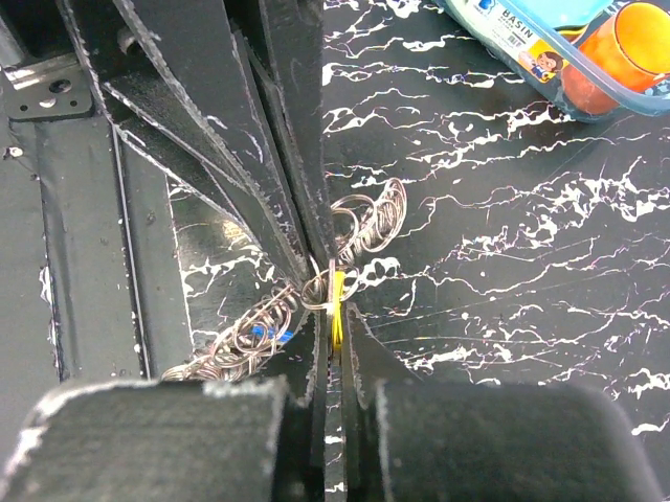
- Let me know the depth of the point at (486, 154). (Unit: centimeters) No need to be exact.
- roughly 45 centimeters
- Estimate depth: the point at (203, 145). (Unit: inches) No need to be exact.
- roughly 4 inches
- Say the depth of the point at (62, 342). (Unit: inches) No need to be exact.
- roughly 13 inches
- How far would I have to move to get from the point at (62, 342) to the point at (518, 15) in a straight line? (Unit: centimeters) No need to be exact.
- roughly 52 centimeters
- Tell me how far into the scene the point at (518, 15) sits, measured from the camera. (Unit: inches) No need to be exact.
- roughly 16 inches
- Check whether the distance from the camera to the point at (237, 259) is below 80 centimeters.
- yes
